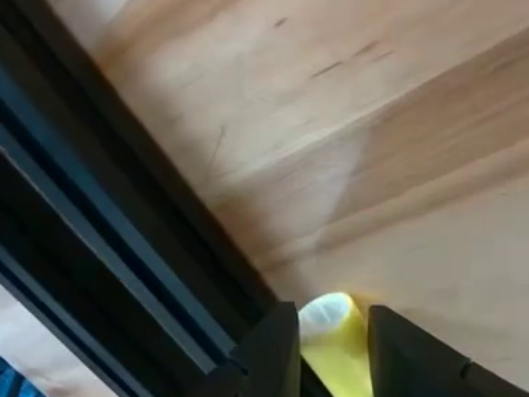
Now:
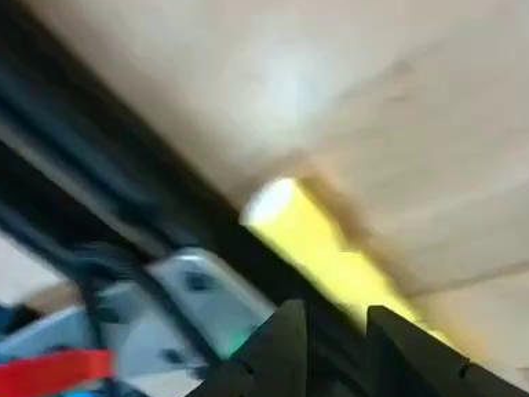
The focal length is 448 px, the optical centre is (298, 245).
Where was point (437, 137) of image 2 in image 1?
out of view
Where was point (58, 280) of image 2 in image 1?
out of view
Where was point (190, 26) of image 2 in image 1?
hidden
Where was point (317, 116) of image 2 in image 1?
out of view
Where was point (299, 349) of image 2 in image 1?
on the gripper
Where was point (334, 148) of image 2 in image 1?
out of view
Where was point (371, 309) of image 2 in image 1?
on the gripper
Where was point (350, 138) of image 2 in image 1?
out of view
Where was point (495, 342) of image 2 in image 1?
out of view
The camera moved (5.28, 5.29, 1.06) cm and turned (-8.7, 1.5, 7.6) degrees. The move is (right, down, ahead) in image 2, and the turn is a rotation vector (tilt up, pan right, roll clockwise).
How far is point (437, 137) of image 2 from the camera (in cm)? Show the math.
Same point in image 1: out of view, so can't triangulate
Estimated depth ≈ 11.2 cm
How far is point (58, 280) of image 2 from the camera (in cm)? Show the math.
Same point in image 1: out of view, so can't triangulate
Estimated depth ≈ 21.8 cm
